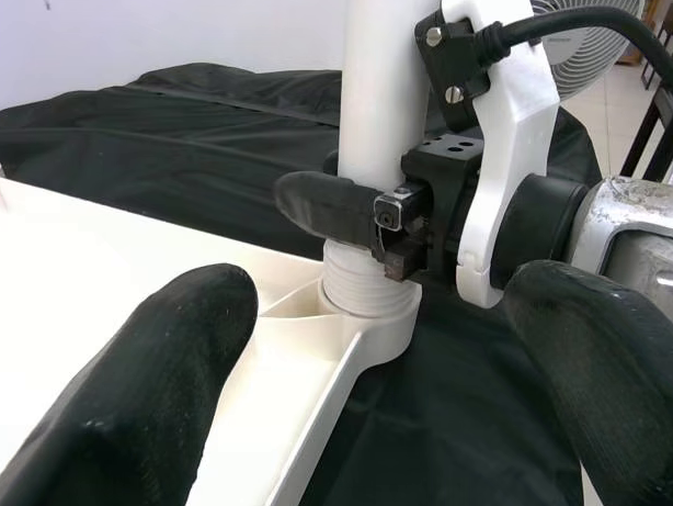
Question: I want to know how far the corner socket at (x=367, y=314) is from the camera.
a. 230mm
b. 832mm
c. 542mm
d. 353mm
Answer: a

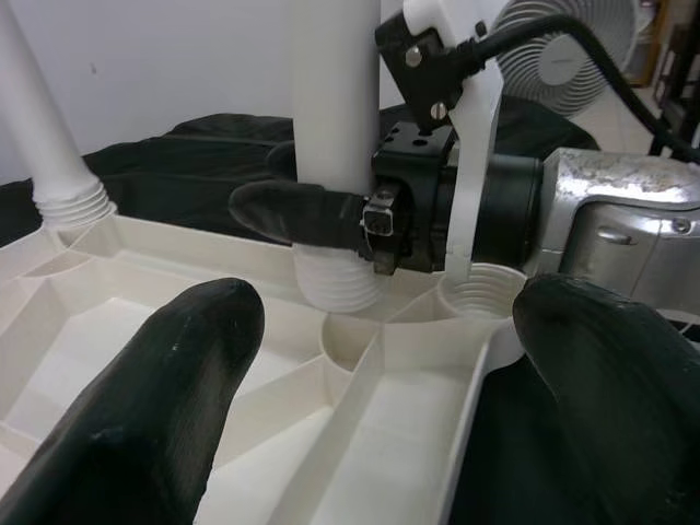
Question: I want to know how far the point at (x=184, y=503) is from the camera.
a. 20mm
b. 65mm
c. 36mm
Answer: b

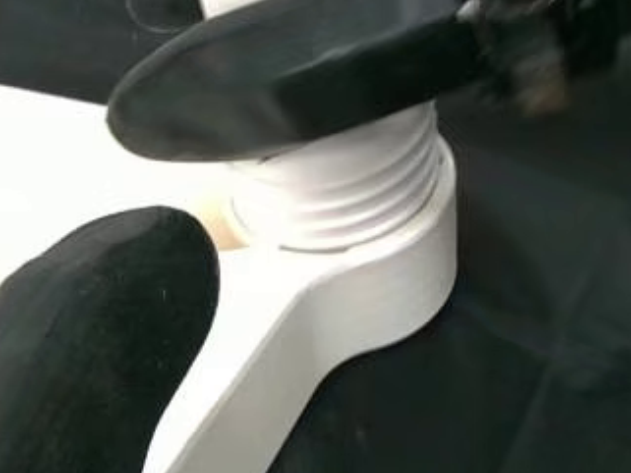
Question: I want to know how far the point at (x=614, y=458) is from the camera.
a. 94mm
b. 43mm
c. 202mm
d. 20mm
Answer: c

